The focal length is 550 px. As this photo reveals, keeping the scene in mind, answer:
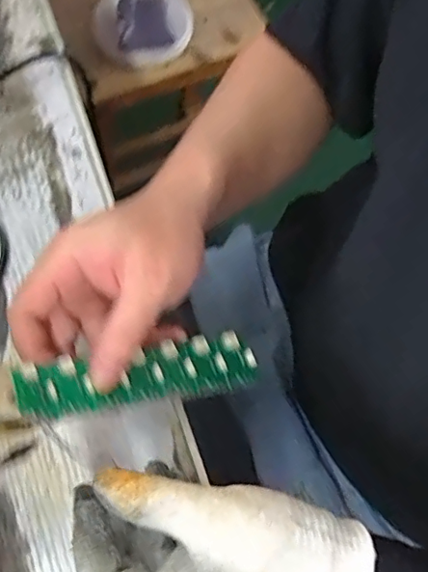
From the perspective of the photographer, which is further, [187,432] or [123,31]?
[123,31]

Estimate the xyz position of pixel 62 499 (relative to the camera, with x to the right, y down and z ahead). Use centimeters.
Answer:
(-9.0, 12.6, 29.7)

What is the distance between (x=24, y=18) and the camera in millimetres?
447

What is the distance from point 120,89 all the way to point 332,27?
0.50m

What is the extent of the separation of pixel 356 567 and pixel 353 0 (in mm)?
316

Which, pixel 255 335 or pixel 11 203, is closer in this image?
pixel 11 203

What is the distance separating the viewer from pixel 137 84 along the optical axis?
2.777 ft

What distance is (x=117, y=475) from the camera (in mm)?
236

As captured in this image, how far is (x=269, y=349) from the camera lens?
45.5 cm

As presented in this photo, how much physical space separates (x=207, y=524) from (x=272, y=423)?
0.23 meters

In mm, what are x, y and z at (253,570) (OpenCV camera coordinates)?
(15, 115, 209)

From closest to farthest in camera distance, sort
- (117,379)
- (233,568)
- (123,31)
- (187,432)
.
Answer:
(233,568) < (117,379) < (187,432) < (123,31)

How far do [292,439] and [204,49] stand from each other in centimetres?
69.6

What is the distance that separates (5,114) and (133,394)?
0.24m

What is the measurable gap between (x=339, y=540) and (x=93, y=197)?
0.27 meters

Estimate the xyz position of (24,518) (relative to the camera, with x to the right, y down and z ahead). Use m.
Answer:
(-0.111, 0.136, 0.289)

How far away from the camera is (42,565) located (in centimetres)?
27.9

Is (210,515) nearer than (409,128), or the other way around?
(210,515)

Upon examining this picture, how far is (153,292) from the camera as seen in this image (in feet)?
0.93

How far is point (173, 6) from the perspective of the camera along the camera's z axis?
2.850 ft

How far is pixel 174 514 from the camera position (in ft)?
0.72

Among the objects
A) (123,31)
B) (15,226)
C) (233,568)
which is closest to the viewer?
(233,568)

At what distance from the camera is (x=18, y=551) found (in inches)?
11.06
